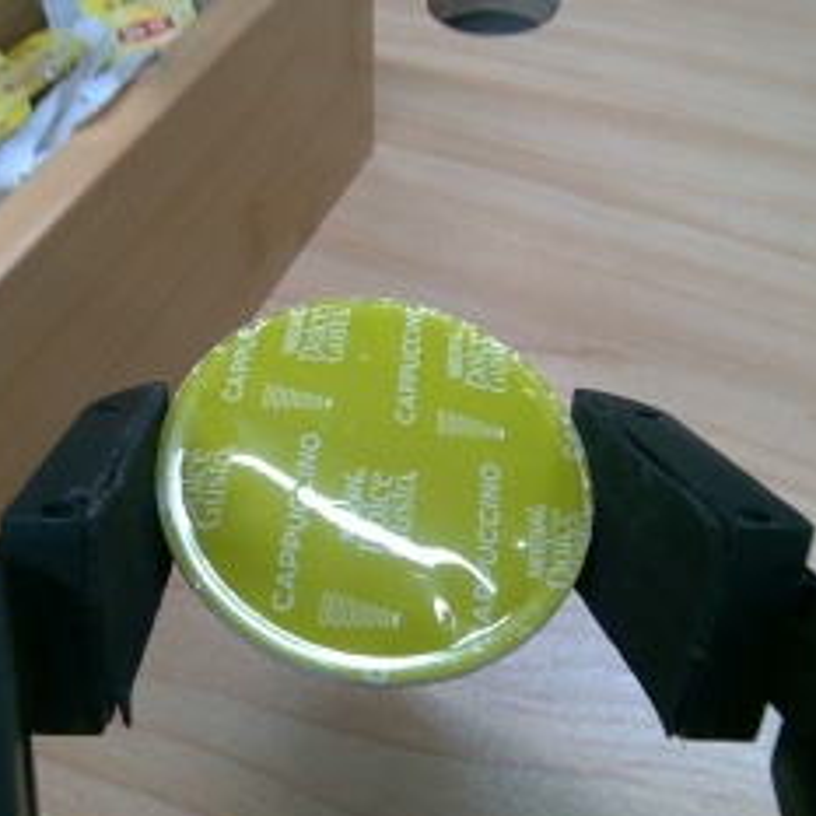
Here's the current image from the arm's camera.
Query: How much is the width of the lid at 376,492 in millimeters?
Result: I'd say 46 mm.
Query: depth from camera for the lid at 376,492
Measure in millimeters.
Result: Somewhere near 80 mm.
